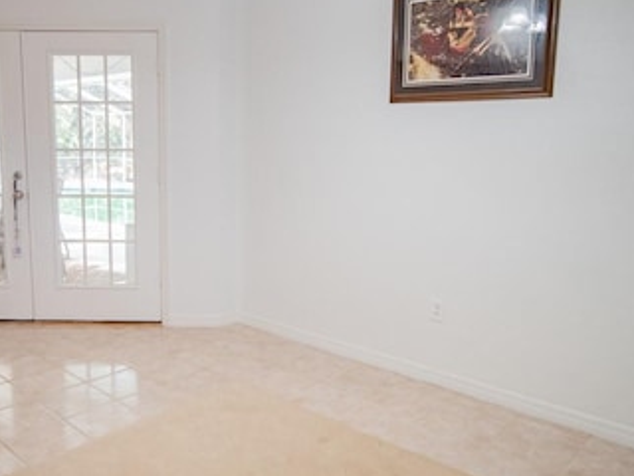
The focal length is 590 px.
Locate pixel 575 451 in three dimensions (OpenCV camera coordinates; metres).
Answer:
(1.07, 0.91, 2.73)

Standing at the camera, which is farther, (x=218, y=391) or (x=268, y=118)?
(x=268, y=118)

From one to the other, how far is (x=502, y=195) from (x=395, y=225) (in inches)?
23.9

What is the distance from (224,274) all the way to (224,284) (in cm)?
7

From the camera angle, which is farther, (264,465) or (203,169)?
(203,169)

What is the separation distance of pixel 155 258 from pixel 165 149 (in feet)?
2.45

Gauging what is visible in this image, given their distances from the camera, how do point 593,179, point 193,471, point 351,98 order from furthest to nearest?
point 351,98
point 593,179
point 193,471

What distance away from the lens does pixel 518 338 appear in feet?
10.0

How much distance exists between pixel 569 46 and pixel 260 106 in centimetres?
186

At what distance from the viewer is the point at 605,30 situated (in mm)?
2673

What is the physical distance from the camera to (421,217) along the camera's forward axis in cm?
328

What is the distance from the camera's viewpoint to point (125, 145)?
3.81 meters

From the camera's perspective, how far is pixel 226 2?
380 centimetres

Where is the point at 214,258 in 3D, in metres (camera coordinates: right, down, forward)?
(-0.72, 0.14, 4.05)

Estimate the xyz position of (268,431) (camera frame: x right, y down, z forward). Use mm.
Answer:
(-234, 869, 2683)

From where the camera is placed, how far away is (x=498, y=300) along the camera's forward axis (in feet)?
10.1

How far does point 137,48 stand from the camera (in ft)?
12.1

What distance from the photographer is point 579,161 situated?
278 centimetres

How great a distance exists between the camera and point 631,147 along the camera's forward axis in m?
2.67

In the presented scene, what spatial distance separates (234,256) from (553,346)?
2087 millimetres

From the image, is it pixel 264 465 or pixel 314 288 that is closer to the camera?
pixel 264 465

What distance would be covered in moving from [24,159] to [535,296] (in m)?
3.12

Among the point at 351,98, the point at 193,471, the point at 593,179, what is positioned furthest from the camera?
the point at 351,98
